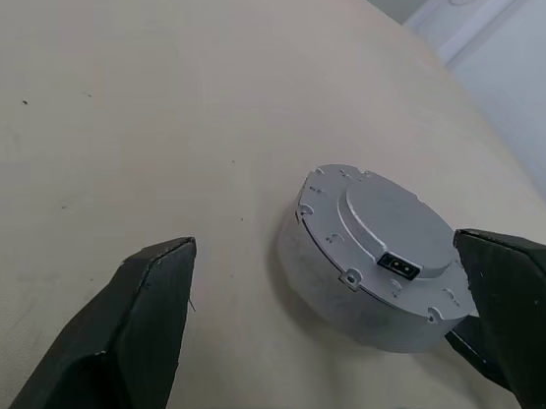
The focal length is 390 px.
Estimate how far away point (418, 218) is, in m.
0.160
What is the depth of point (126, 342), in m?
0.062
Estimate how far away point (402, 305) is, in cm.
13.5
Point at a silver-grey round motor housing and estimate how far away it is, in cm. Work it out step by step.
Pixel: (368, 256)
Opposite edges: (294, 207), (461, 318)
Size in pixels = √((461 − 294)² + (318 − 207)²) = 201 px
Real size ≈ 6.9 cm
Distance = focal length × real size / size in pixels = 390 × 6.9 / 201 = 13.4 cm
